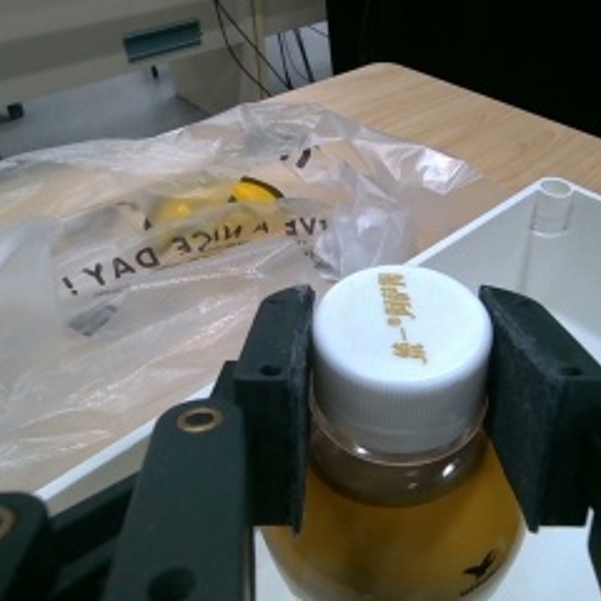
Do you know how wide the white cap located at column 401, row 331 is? Roughly 2.5 centimeters.
